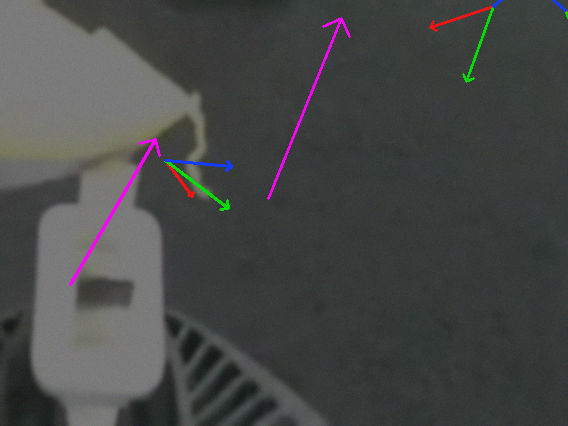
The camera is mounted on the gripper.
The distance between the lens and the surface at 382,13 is 33 cm.
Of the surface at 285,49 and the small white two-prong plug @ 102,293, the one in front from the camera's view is the small white two-prong plug @ 102,293.
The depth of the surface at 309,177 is 28 cm.
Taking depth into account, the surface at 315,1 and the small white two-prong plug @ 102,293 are 22 cm apart.
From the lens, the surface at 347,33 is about 32 cm away.
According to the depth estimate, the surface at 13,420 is 10 cm from the camera.
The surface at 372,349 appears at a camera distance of 27 cm.
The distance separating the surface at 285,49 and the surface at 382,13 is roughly 4 cm.
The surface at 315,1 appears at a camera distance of 32 cm.
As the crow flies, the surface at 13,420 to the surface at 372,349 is 17 cm.
